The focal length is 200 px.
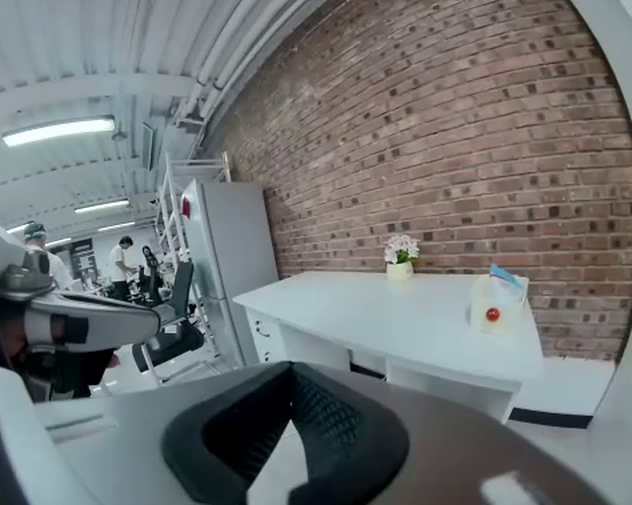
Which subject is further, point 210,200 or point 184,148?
point 184,148

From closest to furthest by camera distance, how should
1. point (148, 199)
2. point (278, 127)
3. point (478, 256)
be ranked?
point (478, 256)
point (278, 127)
point (148, 199)

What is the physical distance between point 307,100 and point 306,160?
39.5cm

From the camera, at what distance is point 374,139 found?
934 millimetres

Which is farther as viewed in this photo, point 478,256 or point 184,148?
point 184,148

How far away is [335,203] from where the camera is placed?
1.177 metres

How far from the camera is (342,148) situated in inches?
41.96

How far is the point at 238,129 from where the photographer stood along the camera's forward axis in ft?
5.628

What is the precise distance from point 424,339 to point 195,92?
7.517 ft

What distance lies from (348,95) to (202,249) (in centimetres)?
131.0

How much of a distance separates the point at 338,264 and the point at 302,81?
48.34 inches

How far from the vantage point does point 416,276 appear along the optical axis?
866mm

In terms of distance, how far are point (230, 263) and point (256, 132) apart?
44.35 inches

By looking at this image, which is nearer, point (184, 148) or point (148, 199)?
point (184, 148)

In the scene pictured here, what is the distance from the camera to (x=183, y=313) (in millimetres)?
1136

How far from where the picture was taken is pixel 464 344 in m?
0.359

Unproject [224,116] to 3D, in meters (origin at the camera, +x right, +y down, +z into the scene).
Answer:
(-0.957, -1.513, 1.850)

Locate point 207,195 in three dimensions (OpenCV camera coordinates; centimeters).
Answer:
(-71.3, -39.2, 120.2)

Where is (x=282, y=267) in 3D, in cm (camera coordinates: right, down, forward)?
(-28.4, 12.2, 166.3)

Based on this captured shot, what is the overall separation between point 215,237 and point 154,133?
1.894 meters

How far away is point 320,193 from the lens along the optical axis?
1.237 m

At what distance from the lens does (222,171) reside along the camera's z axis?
6.219 feet

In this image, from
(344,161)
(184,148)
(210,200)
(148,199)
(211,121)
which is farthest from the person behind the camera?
(148,199)
